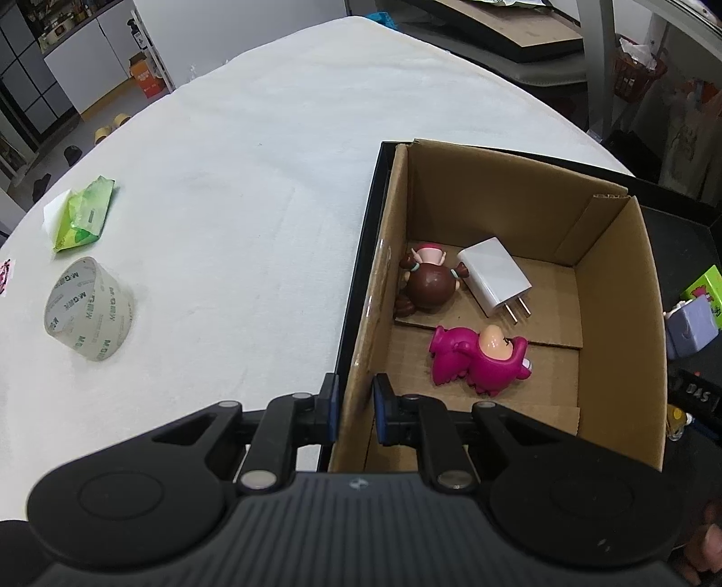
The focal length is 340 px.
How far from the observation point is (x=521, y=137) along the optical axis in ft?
0.936

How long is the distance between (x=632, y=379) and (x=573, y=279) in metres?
0.101

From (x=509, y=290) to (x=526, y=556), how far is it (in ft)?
0.585

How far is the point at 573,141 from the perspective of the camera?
276mm

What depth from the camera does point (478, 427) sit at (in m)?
0.086

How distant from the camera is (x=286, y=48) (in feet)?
1.473

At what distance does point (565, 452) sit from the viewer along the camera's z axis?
62mm

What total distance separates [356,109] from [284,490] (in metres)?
0.374

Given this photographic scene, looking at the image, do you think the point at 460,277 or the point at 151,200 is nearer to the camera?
the point at 460,277

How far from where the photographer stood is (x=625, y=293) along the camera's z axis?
14.6cm

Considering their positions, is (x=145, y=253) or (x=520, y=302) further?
(x=145, y=253)

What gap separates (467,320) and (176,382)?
8.43 inches

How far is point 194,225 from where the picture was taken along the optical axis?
288 mm

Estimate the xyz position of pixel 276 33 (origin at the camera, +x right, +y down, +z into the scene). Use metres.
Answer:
(-0.352, -1.156, 1.076)

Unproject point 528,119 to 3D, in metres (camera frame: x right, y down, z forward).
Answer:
(0.189, -0.201, 0.297)

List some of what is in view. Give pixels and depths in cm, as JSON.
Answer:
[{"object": "matt corrugated cardboard box", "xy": [614, 288], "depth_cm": 15.7}, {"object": "table", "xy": [252, 189], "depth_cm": 29.6}]

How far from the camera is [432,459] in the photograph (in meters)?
0.066

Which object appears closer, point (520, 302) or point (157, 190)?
point (520, 302)
